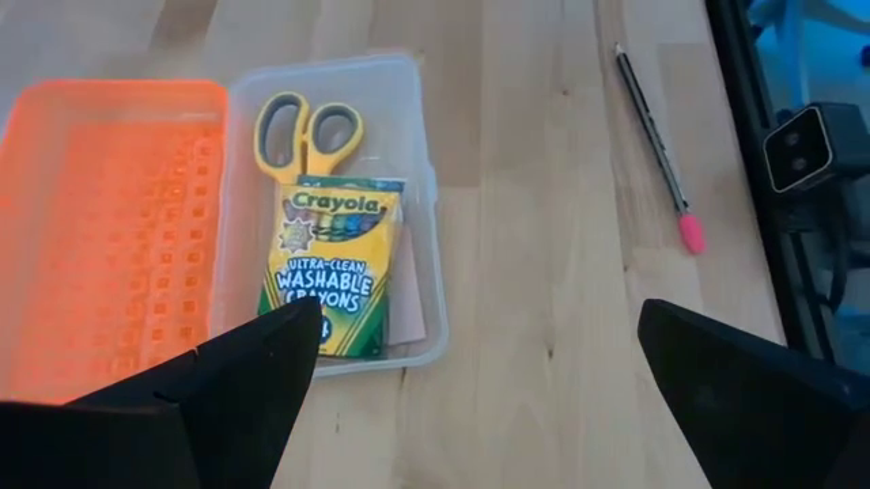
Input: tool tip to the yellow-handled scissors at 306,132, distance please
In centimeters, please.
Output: 25.4
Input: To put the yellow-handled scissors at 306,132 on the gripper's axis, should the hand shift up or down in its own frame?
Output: up
